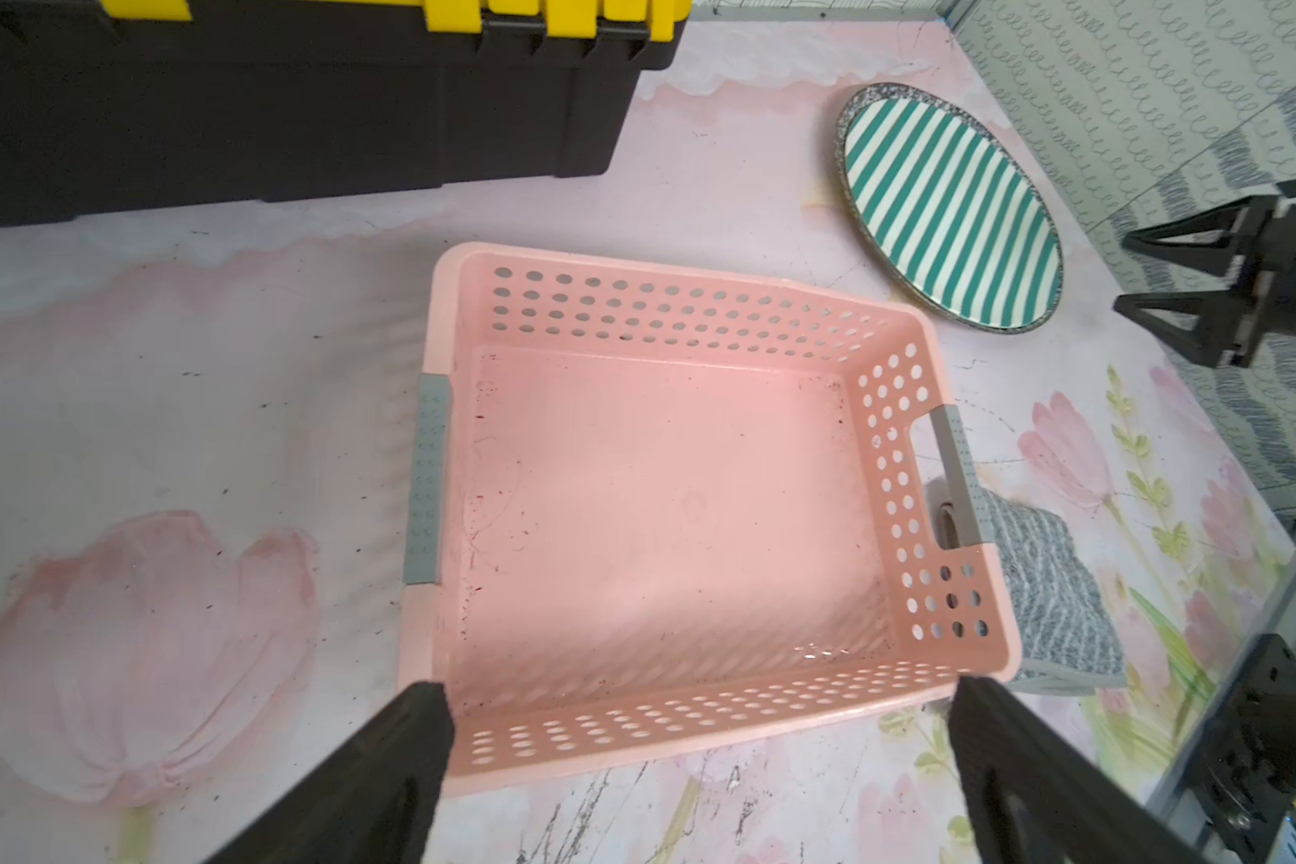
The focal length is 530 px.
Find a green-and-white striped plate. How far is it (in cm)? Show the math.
Location: (944, 202)
Opposite edges: (850, 100), (1046, 318)
Apparent span = √((1046 − 850)² + (318 − 100)²) = 293 px
Physical span ≈ 27.2 cm
Distance = focal length × physical span ÷ apparent span = 530 × 27.2 ÷ 293 = 49.2 cm
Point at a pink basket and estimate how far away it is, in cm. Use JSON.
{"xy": [681, 577], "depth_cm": 31.3}
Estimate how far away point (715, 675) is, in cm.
30.1
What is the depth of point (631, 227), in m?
0.393
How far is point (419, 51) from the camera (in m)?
0.242
